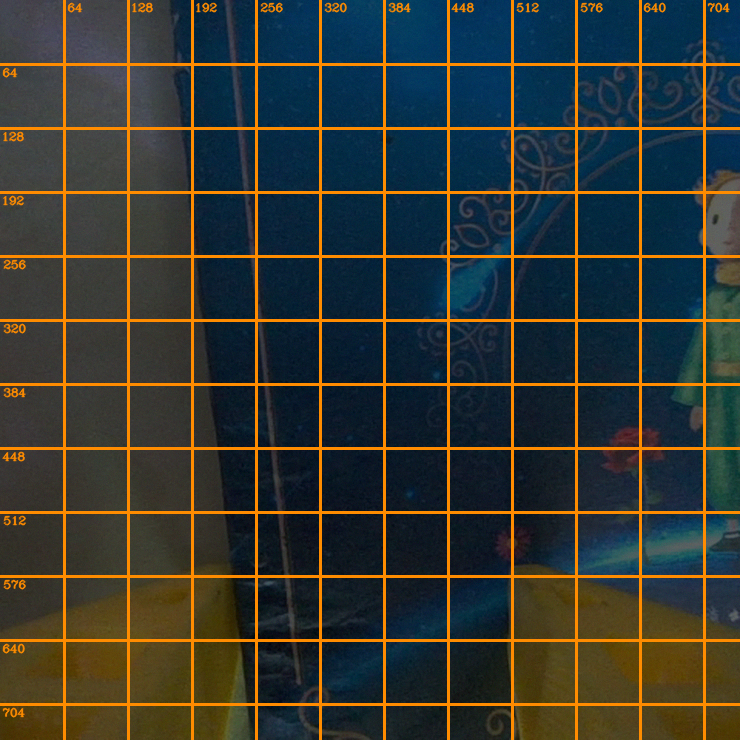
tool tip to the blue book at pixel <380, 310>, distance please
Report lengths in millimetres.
Approx. 39 millimetres
